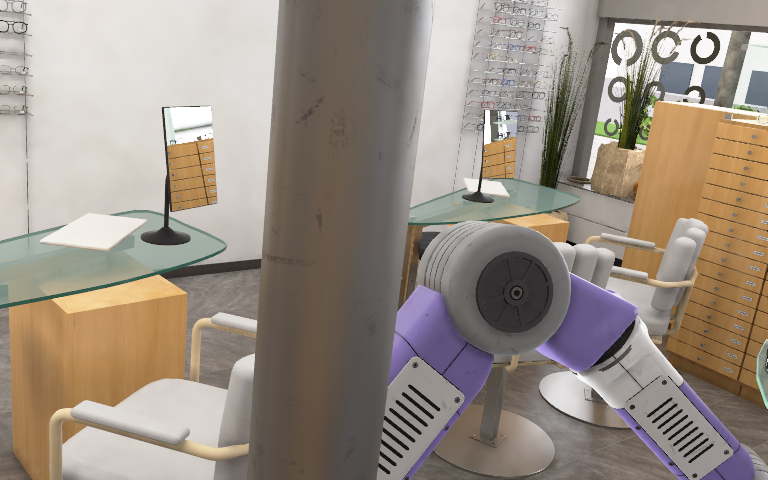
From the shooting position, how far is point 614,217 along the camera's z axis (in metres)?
5.27

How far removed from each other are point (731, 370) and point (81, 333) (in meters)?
2.85

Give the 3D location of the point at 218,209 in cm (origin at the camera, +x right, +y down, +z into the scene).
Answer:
(-94.7, -17.4, 417.9)

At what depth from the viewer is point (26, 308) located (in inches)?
83.87

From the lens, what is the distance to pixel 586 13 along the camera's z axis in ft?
18.26

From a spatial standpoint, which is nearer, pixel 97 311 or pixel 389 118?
pixel 389 118

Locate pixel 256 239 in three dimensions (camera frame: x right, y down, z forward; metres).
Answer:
(-0.765, -0.003, 4.386)

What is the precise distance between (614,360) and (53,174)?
139.89 inches

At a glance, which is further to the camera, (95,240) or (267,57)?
(267,57)

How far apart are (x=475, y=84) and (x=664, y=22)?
147.0 centimetres

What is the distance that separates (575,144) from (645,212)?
73.59 inches

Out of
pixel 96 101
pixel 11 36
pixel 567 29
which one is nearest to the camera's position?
pixel 11 36

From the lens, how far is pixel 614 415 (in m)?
3.08

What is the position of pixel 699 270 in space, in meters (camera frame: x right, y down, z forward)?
(1.505, 0.145, 3.484)

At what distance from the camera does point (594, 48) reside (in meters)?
5.18

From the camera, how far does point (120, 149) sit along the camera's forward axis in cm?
375.1

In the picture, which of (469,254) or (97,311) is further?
(97,311)

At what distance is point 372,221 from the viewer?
24.3cm

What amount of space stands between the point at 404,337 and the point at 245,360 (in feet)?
2.97

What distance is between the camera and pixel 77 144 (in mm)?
3618

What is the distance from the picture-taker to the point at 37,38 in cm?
338.1

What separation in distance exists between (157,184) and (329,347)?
12.712 feet

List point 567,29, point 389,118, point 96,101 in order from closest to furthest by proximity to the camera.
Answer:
point 389,118
point 96,101
point 567,29
